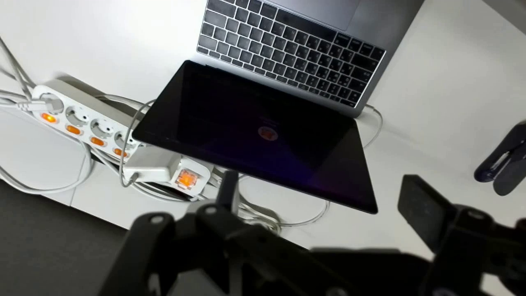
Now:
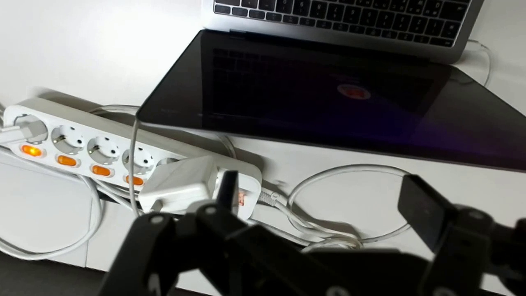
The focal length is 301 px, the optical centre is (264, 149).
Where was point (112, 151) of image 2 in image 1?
[108, 129]
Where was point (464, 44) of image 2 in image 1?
[362, 107]
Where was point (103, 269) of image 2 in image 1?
[85, 210]
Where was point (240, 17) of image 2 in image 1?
[214, 58]
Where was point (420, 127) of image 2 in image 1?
[293, 165]
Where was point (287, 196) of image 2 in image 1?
hidden
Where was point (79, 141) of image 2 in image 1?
[84, 117]
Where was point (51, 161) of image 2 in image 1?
[62, 127]
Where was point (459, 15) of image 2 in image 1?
[361, 89]
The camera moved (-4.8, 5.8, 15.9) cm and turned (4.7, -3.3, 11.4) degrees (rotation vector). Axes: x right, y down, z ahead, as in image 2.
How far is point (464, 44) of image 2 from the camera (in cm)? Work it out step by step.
Match in image 1: (362, 107)
Lens distortion: small
Corrected for the turn = (362, 107) rotated by (-4.7, 3.3, -11.4) degrees = (372, 111)
Disparity in x = 372 - 464 = -92 px
Pixels from centre = 372 - 264 = 108 px
Depth = (focal length * move right - pixels from centre * move ahead) / disparity = (301 * (-4.8) - 108 * 15.9) / (-92) = (-1444.8 - 1717.2) / (-92) = -3162 / (-92) = 34.4 cm
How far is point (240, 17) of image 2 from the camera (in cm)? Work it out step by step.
Match in image 1: (214, 58)
Lens distortion: small
Corrected for the turn = (214, 58) rotated by (-4.7, 3.3, -11.4) degrees = (218, 94)
Disparity in y = 94 - 17 = 77 px
Pixels from centre = 94 - 149 = -55 px
Depth = (focal length * move down - pixels from centre * move ahead) / disparity = (301 * 5.8 - (-55) * 15.9) / 77 = (1745.8 - (-874.5)) / 77 = 2620.3 / 77 = 34.0 cm
